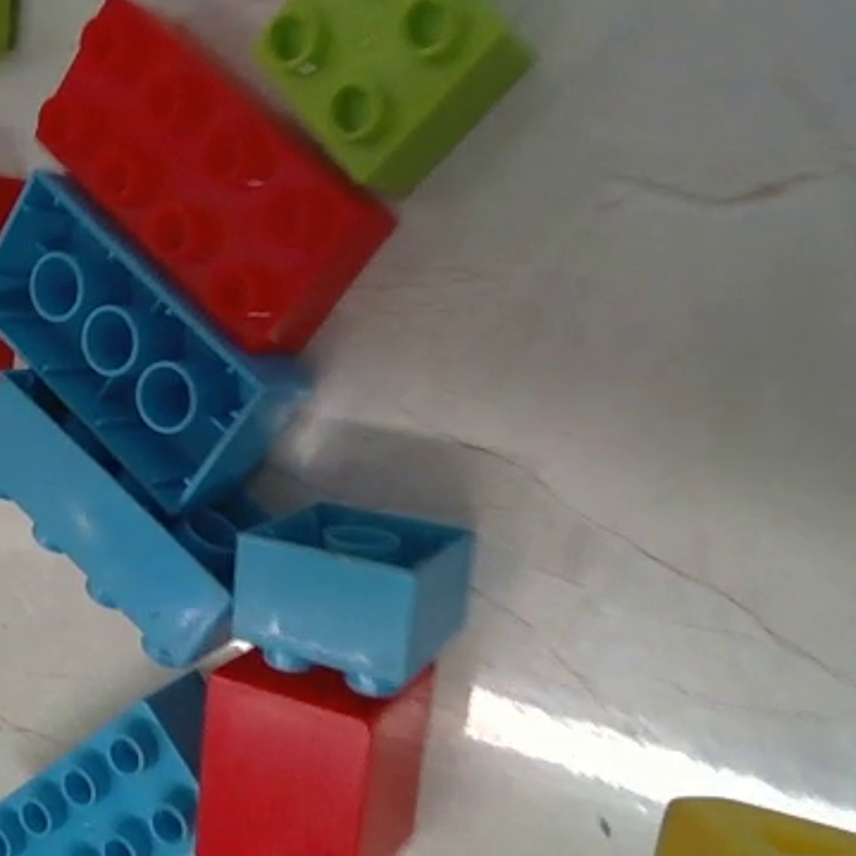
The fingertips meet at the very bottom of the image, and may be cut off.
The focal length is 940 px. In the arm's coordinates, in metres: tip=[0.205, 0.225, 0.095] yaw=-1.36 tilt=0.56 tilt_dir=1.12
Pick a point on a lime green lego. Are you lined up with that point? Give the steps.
Lime green lego: at (387, 51)
Going straight down, the gripper lands at: (519, 633)
Error right in the picture ≈ -0.016 m
Error up in the picture ≈ 0.097 m
Picture right, in the arm's axes = (cos(yaw), sin(yaw)) = (cos(-1.36), sin(-1.36)) = (0.209, -0.978)
Picture up, in the arm's axes = (-sin(yaw), cos(yaw)) = (0.978, 0.209)
Move = error right * picture right + error up * picture up = -0.016 * (0.209, -0.978) + 0.097 * (0.978, 0.209) = (0.092, 0.036) m
Target = tip + move = (0.205, 0.225) + (0.092, 0.036) = (0.297, 0.261) m
Length of the move = sqrt(0.092^2 + 0.036^2) = 0.099 m
Lined up (within 0.02 m)? 0.099 >= 0.02, so no
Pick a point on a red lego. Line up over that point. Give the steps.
Red lego: at (227, 196)
Going straight down, the gripper lands at: (519, 633)
Error right in the picture ≈ -0.046 m
Error up in the picture ≈ 0.077 m
Picture right, in the arm's axes = (cos(yaw), sin(yaw)) = (cos(-1.36), sin(-1.36)) = (0.209, -0.978)
Picture up, in the arm's axes = (-sin(yaw), cos(yaw)) = (0.978, 0.209)
Move = error right * picture right + error up * picture up = -0.046 * (0.209, -0.978) + 0.077 * (0.978, 0.209) = (0.066, 0.061) m
Target = tip + move = (0.205, 0.225) + (0.066, 0.061) = (0.271, 0.286) m
Length of the move = sqrt(0.066^2 + 0.061^2) = 0.090 m
Already lined up (within 0.02 m)? 0.090 >= 0.02, so no
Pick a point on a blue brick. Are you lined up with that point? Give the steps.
Blue brick: at (187, 408)
Going straight down, the gripper lands at: (519, 633)
Error right in the picture ≈ -0.058 m
Error up in the picture ≈ 0.041 m
Picture right, in the arm's axes = (cos(yaw), sin(yaw)) = (cos(-1.36), sin(-1.36)) = (0.209, -0.978)
Picture up, in the arm's axes = (-sin(yaw), cos(yaw)) = (0.978, 0.209)
Move = error right * picture right + error up * picture up = -0.058 * (0.209, -0.978) + 0.041 * (0.978, 0.209) = (0.028, 0.065) m
Target = tip + move = (0.205, 0.225) + (0.028, 0.065) = (0.233, 0.290) m
Length of the move = sqrt(0.028^2 + 0.065^2) = 0.071 m
Lined up (within 0.02 m)? 0.071 >= 0.02, so no
